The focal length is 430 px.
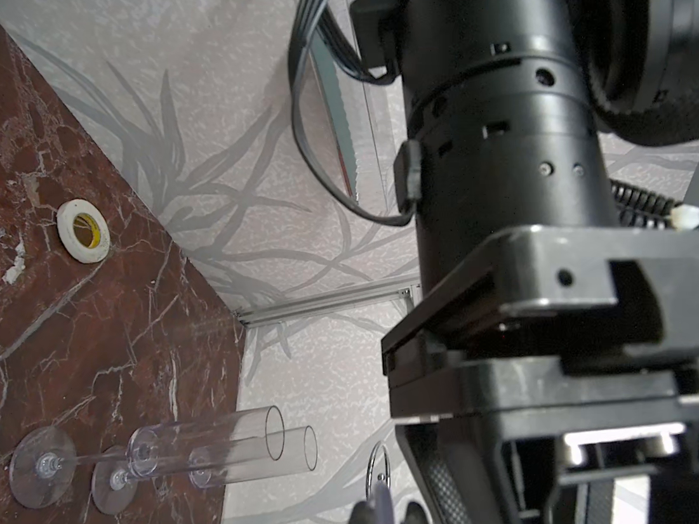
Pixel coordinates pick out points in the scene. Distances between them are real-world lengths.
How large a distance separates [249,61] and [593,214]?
605 mm

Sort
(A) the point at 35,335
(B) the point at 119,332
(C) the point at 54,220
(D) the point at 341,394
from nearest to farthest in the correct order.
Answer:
(A) the point at 35,335 < (C) the point at 54,220 < (B) the point at 119,332 < (D) the point at 341,394

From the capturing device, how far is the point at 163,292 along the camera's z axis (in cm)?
70.0

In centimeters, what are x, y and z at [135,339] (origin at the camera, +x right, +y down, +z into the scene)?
(-29.1, 10.2, 61.4)

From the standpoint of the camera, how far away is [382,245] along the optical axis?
874mm

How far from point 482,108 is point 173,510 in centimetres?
68.4

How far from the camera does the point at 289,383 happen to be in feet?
2.925

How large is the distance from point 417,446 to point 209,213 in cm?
75.0

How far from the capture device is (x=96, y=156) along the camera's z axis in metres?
0.618

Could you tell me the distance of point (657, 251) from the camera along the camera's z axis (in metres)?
0.073

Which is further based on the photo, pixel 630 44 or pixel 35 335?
pixel 35 335

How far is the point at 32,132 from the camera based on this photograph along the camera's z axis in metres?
0.523

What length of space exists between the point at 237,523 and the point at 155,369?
31.1cm

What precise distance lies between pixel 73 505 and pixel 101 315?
203 mm

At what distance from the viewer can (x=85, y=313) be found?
0.543 metres

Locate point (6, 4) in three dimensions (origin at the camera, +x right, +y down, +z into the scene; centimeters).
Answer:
(-41.2, -29.2, 56.4)

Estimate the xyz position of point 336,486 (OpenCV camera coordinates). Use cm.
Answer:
(-1.9, 37.0, 74.2)

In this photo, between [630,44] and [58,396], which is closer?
[630,44]

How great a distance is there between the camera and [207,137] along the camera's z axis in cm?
69.8

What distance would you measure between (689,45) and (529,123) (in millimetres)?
55

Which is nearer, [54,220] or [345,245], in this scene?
[54,220]

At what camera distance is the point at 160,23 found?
1.907 feet

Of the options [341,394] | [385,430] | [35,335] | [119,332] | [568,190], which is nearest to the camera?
[568,190]
